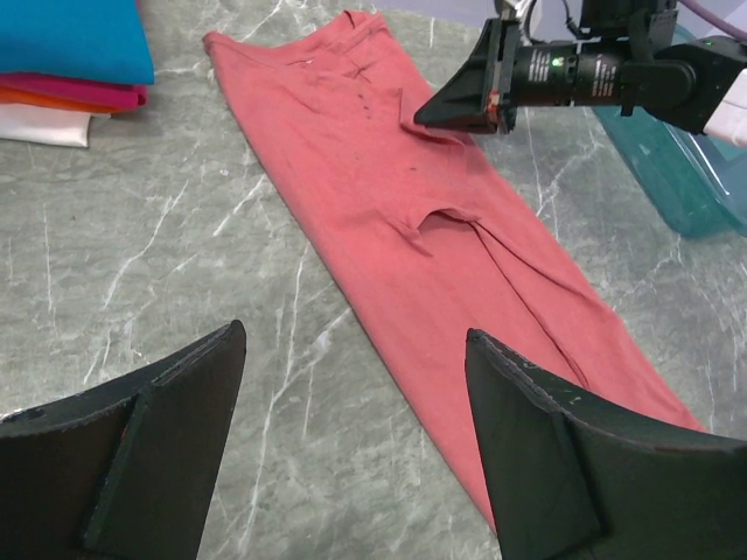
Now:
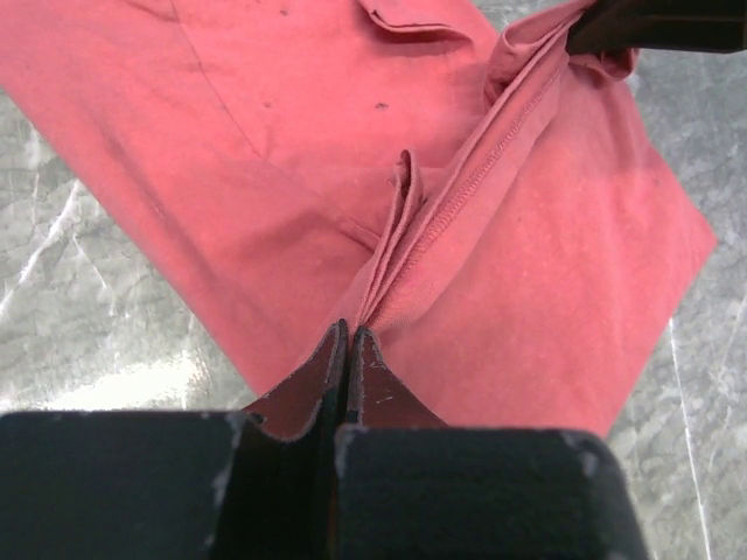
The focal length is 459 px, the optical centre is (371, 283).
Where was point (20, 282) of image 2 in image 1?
[233, 213]
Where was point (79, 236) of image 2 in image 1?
[261, 199]
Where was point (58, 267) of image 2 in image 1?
[250, 210]
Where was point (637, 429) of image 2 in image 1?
hidden
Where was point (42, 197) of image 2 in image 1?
[247, 179]
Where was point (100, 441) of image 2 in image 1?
on the gripper
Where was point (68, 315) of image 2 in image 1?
[252, 232]
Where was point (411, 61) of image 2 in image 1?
[433, 153]
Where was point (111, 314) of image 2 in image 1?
[270, 237]
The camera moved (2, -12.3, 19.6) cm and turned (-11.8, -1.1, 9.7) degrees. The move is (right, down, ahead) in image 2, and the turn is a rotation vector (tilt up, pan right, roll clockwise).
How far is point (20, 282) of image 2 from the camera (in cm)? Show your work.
Match in image 1: (233, 213)
Lens distortion: small
With the camera's turn undone = (233, 213) rotated by (11.8, 1.1, -9.7) degrees = (218, 138)
Parallax in x = 218 − 20 = 198 px
Pixels from centre = 218 − 371 = -153 px
Depth = (focal length × move right − pixels from centre × move ahead) ÷ parallax = (459 × 2 − (-153) × 19.6) ÷ 198 = (918 − (-2998.8)) ÷ 198 = 3916.8 ÷ 198 = 19.8 cm
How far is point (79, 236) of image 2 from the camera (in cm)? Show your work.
Match in image 1: (261, 199)
Lens distortion: small
With the camera's turn undone = (261, 199) rotated by (11.8, 1.1, -9.7) degrees = (243, 118)
Parallax in x = 243 − 79 = 164 px
Pixels from centre = 243 − 371 = -128 px
Depth = (focal length × move right − pixels from centre × move ahead) ÷ parallax = (459 × 2 − (-128) × 19.6) ÷ 164 = (918 − (-2508.8)) ÷ 164 = 3426.8 ÷ 164 = 20.9 cm
